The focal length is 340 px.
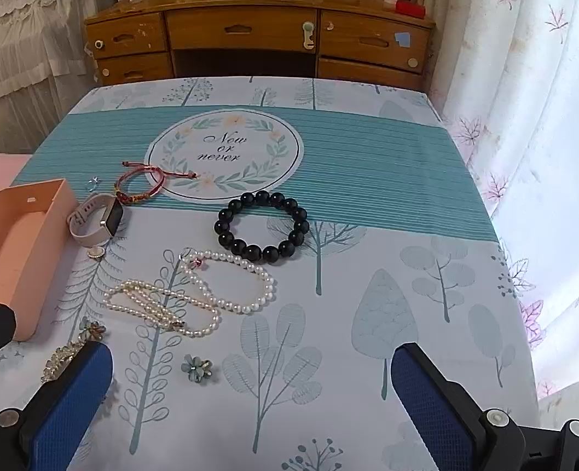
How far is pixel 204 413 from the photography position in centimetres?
22.5

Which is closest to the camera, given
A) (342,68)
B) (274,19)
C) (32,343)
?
(32,343)

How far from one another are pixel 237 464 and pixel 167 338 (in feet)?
0.402

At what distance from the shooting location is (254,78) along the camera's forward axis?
595 mm

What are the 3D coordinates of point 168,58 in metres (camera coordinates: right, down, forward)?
(-0.426, -0.660, 1.049)

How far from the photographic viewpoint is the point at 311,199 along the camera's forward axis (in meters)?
0.383

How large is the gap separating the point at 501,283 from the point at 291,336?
0.810 ft

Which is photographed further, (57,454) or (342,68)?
(342,68)

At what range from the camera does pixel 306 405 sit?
23.6 cm

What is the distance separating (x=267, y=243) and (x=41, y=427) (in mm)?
290

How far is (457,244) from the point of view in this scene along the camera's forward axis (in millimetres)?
353

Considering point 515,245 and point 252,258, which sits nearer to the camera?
point 252,258

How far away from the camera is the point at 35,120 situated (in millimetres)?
1146

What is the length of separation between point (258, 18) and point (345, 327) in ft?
3.371

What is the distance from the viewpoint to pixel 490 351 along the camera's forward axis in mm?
270

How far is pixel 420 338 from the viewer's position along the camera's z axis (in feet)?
0.913

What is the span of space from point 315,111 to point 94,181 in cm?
35.2

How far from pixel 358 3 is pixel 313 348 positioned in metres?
1.125

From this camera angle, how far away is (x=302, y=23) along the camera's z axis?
0.927 m

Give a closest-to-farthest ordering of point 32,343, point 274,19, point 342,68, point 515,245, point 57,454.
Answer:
1. point 57,454
2. point 32,343
3. point 515,245
4. point 274,19
5. point 342,68

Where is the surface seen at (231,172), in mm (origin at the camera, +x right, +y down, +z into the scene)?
(-71, -78, 406)

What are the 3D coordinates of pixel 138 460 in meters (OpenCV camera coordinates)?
(-0.110, 0.172, 0.193)

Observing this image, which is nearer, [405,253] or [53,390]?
[53,390]
